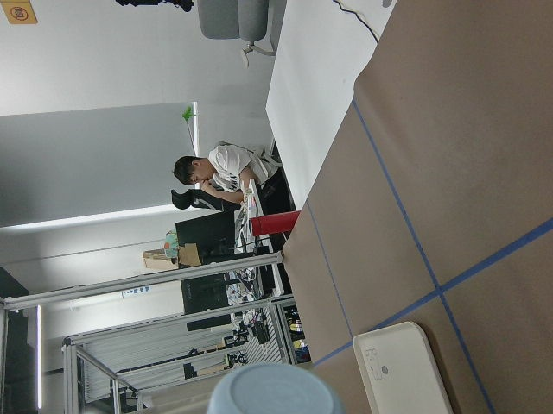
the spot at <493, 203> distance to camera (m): 0.490
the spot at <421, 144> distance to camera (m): 0.608
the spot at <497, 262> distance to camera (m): 0.497
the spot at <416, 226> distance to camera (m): 0.648
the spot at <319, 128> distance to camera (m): 1.246
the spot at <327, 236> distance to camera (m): 1.030
